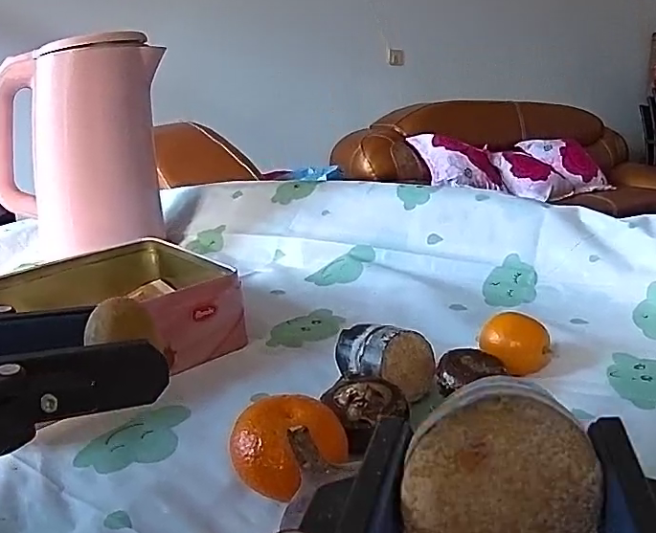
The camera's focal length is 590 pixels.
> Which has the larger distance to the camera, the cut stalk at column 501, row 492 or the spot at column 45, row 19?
the spot at column 45, row 19
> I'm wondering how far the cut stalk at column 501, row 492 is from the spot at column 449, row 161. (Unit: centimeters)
261.1 cm
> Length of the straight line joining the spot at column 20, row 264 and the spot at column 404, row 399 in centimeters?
51.2 cm
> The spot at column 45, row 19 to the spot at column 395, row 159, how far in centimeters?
179.0 cm
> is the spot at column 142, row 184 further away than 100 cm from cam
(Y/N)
N
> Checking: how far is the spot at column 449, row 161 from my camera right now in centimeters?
259.8 cm
